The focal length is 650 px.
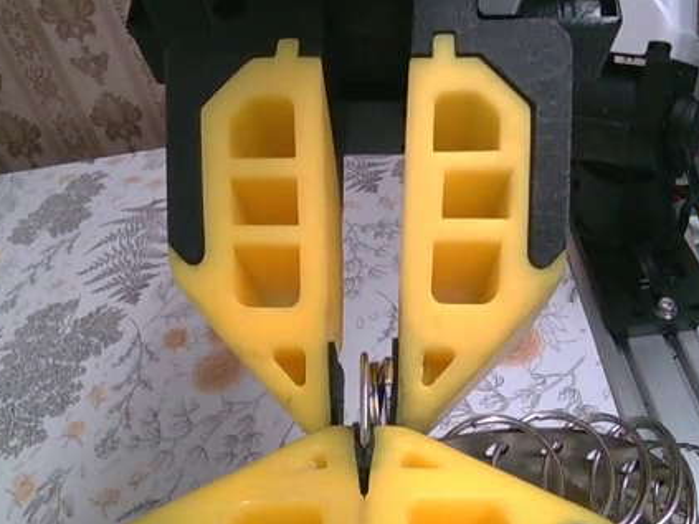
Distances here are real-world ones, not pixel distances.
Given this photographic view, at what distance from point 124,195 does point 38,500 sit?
34.8 cm

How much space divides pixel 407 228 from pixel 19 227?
0.677 metres

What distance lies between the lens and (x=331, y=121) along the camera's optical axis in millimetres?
121

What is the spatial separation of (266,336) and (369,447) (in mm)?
26

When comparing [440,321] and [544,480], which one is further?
[544,480]

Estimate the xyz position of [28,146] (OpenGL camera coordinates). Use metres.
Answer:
(-0.416, 0.150, -0.824)

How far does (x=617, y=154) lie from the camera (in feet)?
1.263

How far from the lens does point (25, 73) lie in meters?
0.754

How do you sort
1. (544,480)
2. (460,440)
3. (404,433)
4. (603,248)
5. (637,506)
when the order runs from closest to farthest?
(404,433), (637,506), (544,480), (460,440), (603,248)

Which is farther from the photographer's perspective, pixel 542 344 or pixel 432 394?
pixel 542 344

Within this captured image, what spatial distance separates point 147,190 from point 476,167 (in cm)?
62.4

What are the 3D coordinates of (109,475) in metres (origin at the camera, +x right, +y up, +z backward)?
(-0.151, -0.134, -0.412)

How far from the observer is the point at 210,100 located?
104 mm

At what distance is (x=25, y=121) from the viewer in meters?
0.799

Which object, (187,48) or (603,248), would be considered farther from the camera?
(603,248)

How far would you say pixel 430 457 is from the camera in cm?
8.2

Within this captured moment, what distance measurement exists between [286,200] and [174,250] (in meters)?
0.020

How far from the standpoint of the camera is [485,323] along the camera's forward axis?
0.099 metres

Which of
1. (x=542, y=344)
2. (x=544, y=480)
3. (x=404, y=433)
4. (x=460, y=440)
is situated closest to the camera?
(x=404, y=433)

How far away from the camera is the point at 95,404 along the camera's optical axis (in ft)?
1.516

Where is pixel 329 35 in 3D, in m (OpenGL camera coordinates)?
(-0.004, 0.042, -0.117)

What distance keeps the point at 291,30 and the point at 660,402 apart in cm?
34.7

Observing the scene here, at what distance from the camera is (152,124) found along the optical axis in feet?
2.598
